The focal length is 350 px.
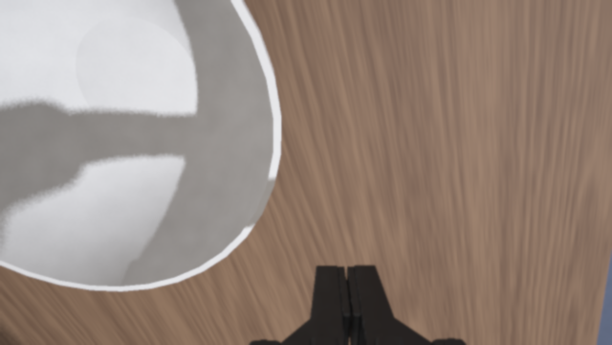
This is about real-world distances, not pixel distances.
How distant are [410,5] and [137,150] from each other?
0.179 m

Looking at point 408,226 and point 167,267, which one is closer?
point 167,267

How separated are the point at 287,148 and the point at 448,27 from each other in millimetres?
114

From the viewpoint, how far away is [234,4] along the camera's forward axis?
0.377 ft

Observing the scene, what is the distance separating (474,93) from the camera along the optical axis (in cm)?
20.3

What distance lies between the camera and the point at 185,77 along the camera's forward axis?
0.646 ft

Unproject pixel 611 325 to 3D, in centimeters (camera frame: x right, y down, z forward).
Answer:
(120.5, 60.2, 137.0)

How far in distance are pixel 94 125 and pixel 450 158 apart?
22.1 cm

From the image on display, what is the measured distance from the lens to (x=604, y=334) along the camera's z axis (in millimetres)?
1396

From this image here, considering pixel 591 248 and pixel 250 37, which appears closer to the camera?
pixel 250 37

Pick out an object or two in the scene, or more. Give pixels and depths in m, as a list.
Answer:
- bowl [132, 138]: 0.214 m

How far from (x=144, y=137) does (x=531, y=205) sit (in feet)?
0.847

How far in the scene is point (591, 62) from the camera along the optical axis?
19.5 centimetres

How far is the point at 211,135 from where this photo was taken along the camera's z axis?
0.208 m

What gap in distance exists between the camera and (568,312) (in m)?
0.284

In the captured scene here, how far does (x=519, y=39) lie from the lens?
0.190 m

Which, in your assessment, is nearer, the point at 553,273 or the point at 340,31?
the point at 340,31

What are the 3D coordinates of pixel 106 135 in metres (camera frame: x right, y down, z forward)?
(-0.122, -0.022, 0.212)
